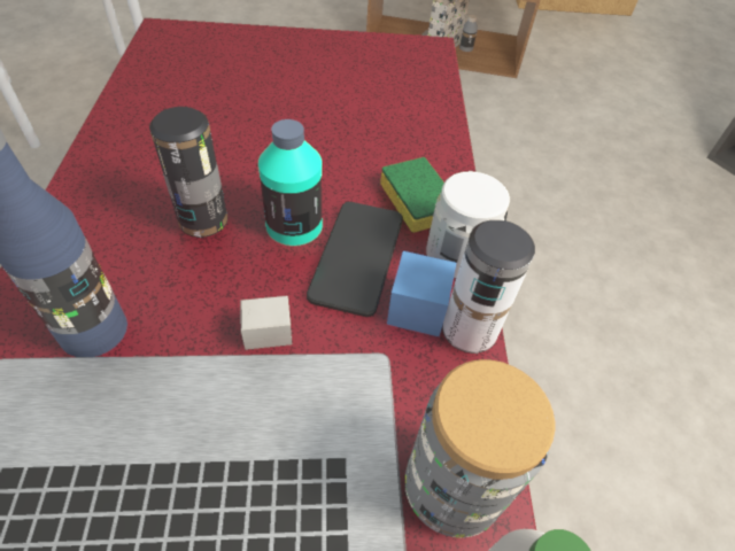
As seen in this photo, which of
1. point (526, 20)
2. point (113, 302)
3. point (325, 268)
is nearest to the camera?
point (113, 302)

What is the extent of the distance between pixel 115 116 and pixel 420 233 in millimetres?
438

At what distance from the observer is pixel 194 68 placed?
2.612ft

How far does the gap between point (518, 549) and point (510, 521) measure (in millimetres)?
146

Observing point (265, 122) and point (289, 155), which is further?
point (265, 122)

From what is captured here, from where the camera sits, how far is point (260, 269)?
0.57 metres

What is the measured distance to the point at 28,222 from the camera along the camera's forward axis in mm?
373

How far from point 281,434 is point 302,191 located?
231 mm

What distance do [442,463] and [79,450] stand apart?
291 mm

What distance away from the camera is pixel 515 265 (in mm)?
414

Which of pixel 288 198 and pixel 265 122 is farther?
pixel 265 122

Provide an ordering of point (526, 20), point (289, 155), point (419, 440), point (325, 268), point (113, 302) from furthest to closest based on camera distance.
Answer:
1. point (526, 20)
2. point (325, 268)
3. point (289, 155)
4. point (113, 302)
5. point (419, 440)

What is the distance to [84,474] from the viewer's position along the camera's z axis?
1.356 feet

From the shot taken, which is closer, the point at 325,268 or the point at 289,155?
the point at 289,155

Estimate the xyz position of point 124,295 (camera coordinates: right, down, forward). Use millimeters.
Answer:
(-241, 20, 535)

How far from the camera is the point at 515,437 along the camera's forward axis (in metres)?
0.32

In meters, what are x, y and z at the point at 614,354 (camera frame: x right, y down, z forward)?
(0.571, 0.181, 1.245)

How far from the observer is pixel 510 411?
12.88 inches

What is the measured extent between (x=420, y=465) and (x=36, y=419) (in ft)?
1.03

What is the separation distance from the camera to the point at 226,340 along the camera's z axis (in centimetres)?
51.0

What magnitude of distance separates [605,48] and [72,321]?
2.28m

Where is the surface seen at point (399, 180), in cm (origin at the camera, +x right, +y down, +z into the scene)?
(3.7, -11.0, 62.6)

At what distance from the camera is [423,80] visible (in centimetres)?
81.0
